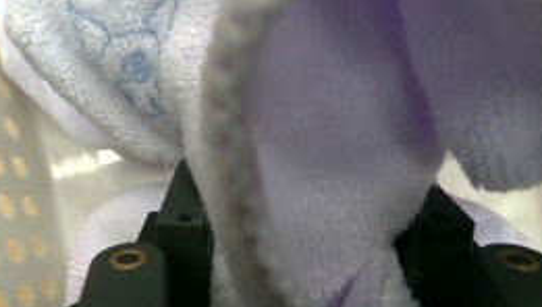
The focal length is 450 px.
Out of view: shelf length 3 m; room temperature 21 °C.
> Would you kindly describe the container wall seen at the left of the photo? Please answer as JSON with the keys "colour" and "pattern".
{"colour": "off-white", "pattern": "rows of small holes"}
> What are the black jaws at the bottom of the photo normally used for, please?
Gripping and holding objects
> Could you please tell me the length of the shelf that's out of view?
3 m
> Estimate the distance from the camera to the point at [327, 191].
Roughly 3.1 inches.
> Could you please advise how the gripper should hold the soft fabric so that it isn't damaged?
Grip gently, without snagging the loops
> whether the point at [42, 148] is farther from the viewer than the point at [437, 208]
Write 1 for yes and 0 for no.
1
